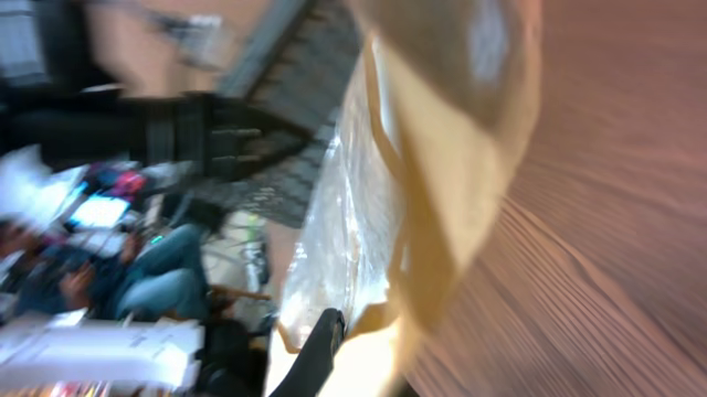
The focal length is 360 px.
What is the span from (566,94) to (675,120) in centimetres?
11.9

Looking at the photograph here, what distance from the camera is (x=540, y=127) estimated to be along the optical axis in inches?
16.54

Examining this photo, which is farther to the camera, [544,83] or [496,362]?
[544,83]

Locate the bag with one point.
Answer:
(442, 145)

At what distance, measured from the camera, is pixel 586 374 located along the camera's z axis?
0.914 ft

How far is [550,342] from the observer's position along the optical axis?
0.308 meters

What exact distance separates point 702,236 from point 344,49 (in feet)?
1.502

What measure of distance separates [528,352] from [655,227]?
14.8 centimetres

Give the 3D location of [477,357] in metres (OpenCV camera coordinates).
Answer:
(0.125, 0.158, 0.349)

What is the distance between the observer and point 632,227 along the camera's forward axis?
0.302 m

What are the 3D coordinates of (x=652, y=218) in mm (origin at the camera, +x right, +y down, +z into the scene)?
(251, 18, 294)

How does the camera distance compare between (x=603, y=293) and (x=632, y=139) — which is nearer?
(x=603, y=293)

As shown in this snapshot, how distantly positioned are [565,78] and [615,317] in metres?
0.283

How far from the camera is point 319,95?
546 mm

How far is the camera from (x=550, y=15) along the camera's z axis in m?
0.496

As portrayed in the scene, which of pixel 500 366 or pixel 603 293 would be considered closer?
pixel 603 293

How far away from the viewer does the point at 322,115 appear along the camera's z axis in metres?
0.561

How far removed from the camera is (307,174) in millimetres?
614
